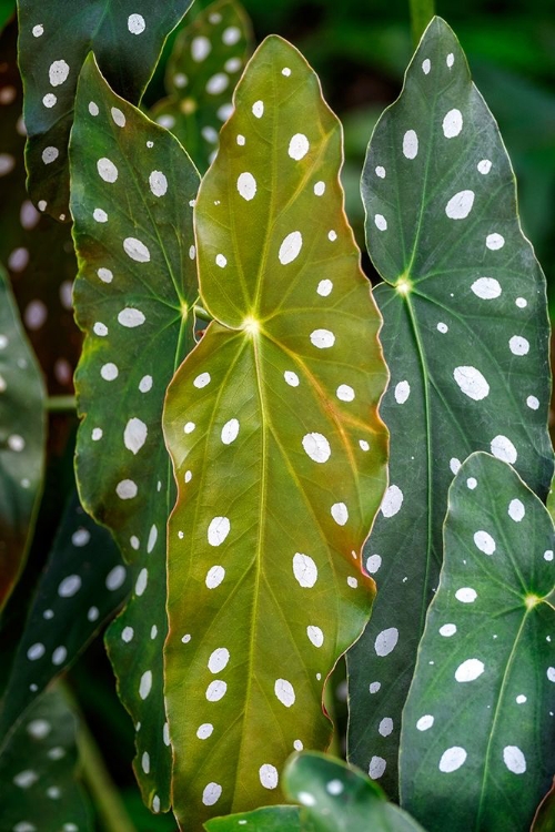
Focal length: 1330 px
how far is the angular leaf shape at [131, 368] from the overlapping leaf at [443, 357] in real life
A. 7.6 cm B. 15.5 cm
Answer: A
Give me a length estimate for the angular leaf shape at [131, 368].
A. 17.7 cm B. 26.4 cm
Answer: A
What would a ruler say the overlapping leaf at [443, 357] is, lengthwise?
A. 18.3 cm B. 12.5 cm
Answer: A
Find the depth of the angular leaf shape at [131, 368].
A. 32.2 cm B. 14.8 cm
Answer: A
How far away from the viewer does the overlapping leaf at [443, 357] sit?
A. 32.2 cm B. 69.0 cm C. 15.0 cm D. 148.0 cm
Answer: A
